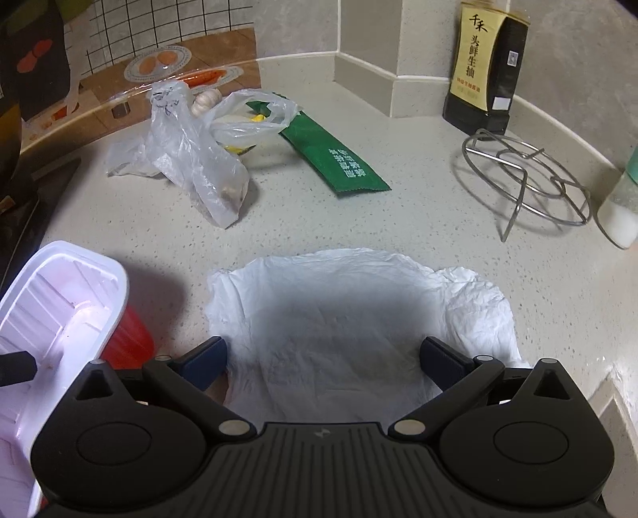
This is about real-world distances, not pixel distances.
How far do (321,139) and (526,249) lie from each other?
0.208m

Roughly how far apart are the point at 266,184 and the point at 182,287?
11.8 cm

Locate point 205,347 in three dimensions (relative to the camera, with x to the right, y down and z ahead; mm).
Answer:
(-49, 32, 114)

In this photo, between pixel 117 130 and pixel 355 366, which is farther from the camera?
pixel 117 130

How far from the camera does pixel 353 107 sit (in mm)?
369

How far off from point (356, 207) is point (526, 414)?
0.195 metres

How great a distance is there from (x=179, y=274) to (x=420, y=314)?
15.4cm

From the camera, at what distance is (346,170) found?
23.4cm

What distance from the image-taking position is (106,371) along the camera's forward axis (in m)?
0.066

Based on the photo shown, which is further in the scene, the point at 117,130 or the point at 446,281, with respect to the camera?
the point at 117,130

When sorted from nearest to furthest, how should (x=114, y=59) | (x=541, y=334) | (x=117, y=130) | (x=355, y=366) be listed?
(x=355, y=366)
(x=541, y=334)
(x=114, y=59)
(x=117, y=130)

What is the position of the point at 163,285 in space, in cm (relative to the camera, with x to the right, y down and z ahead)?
(-10.8, 1.0, 18.0)

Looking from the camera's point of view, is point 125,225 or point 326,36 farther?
point 326,36

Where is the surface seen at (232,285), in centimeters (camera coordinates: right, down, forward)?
(-5.4, 0.9, 17.1)

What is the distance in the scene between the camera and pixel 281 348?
0.140 meters

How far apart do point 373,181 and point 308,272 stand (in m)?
0.108

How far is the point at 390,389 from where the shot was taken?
126mm

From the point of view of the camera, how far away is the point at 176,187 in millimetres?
251

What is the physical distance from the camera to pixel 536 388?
2.46 inches

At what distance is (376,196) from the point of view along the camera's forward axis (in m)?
0.237

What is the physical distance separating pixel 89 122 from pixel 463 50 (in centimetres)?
57.8

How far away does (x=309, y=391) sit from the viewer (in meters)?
0.126

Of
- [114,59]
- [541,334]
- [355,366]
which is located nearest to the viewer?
[355,366]
